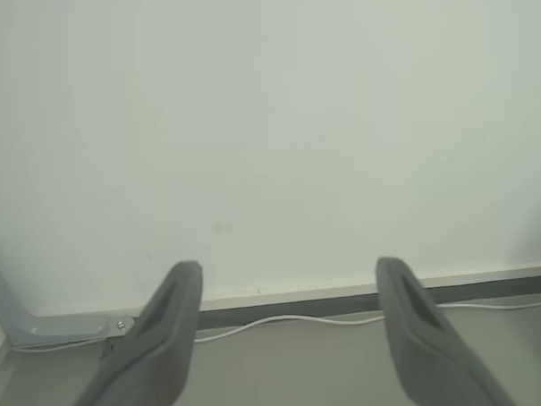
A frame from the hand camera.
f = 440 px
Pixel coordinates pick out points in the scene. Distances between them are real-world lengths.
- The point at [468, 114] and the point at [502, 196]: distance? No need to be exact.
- Roughly 0.17 meters.
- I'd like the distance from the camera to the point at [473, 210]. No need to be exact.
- Roughly 0.74 meters.
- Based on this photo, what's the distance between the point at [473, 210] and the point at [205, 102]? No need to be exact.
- Roughly 0.48 meters.
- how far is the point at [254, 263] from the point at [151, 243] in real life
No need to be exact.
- Roughly 0.18 meters.
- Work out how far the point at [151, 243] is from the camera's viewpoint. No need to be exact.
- Roughly 0.73 meters.
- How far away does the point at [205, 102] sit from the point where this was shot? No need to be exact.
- Roughly 0.63 meters.
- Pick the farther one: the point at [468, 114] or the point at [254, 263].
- The point at [254, 263].
